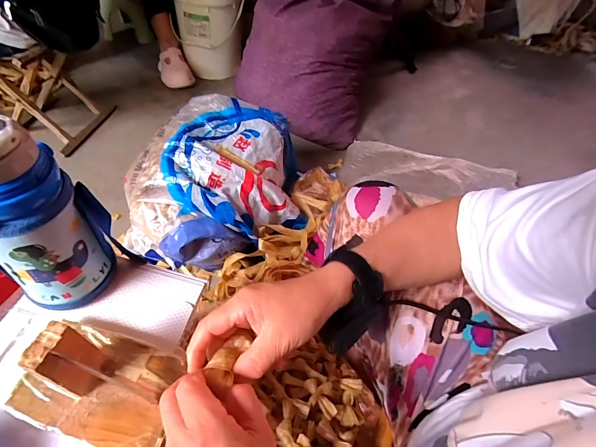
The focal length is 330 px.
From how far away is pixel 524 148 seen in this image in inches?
54.28

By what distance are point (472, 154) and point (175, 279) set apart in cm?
131.2

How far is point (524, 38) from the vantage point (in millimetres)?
1927

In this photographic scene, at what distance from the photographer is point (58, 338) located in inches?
9.64

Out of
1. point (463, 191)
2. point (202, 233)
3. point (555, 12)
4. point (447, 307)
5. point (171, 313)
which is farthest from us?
point (555, 12)

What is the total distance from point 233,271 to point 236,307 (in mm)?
522

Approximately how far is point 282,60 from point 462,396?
3.369 ft

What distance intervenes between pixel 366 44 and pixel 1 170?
1.161 metres

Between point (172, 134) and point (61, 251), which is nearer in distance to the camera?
point (61, 251)

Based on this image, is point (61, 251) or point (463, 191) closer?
point (61, 251)

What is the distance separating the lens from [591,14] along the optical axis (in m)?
1.865

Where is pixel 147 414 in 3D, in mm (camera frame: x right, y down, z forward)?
(-132, 166, 284)

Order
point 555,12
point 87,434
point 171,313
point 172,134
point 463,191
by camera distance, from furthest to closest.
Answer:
point 555,12 > point 463,191 > point 172,134 > point 171,313 > point 87,434

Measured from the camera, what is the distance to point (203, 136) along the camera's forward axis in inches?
29.48

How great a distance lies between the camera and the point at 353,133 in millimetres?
1233

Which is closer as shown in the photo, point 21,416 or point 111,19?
point 21,416

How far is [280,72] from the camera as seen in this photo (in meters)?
1.096

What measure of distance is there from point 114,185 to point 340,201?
808 millimetres

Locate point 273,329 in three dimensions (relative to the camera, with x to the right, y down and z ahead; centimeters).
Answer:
(-2.1, 8.5, 26.9)

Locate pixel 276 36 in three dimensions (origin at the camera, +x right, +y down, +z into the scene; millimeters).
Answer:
(-72, -578, 1014)

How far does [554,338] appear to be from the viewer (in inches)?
10.64

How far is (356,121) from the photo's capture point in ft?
4.056

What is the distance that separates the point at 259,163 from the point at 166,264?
330 millimetres
